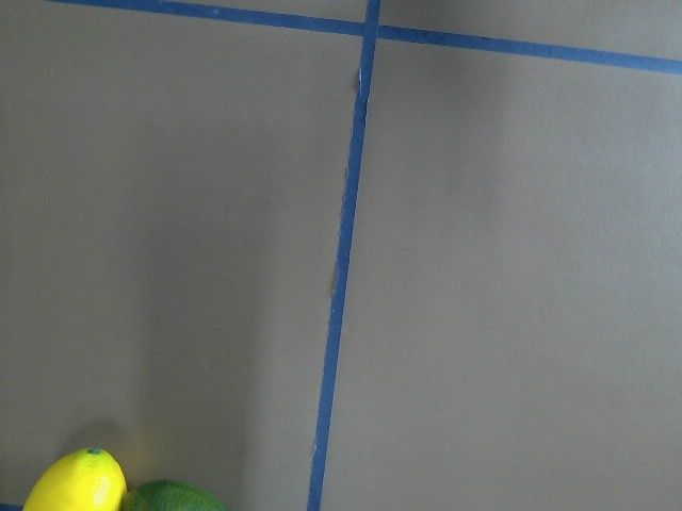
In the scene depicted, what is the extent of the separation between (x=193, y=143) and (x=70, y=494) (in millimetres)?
259

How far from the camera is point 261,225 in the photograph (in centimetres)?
37.6

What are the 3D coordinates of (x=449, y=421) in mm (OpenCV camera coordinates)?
(82, 128, 378)

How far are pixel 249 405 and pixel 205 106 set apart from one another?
0.230 m

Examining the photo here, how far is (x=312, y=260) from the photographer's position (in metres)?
0.377

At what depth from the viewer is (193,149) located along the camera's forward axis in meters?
0.376

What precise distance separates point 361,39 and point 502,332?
249 millimetres

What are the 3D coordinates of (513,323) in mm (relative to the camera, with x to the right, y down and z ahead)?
(131, 53, 378)

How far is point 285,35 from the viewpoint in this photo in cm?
37.6

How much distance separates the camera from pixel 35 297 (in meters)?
0.375

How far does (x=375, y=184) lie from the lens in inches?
14.83

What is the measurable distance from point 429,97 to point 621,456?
1.030ft

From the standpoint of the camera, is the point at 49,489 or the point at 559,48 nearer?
the point at 49,489

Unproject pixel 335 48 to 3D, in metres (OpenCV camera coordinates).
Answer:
(-0.005, -0.157, 0.376)

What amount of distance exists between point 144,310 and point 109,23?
0.724ft

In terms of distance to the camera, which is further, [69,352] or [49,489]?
[69,352]

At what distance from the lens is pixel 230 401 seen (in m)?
0.377

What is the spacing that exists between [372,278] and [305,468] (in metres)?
0.155

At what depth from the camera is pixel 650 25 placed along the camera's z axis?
37.7 cm

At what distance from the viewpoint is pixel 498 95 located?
37.7 centimetres
